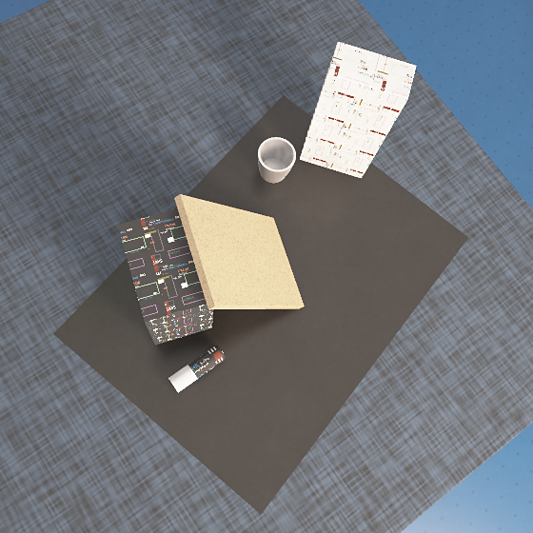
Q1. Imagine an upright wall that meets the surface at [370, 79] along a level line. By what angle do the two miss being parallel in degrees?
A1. 90

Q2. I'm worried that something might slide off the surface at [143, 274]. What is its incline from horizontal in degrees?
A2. 0

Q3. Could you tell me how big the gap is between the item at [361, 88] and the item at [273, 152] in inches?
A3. 0.7

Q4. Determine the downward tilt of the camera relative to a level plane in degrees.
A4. 72

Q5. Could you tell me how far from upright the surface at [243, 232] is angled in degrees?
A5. 38

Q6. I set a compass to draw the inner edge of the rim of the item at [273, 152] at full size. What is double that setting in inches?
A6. 1.7

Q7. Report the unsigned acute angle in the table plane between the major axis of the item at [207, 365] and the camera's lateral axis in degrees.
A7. 36

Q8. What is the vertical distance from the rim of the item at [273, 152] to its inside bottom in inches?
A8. 1.7

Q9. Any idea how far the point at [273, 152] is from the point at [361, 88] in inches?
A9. 7.5

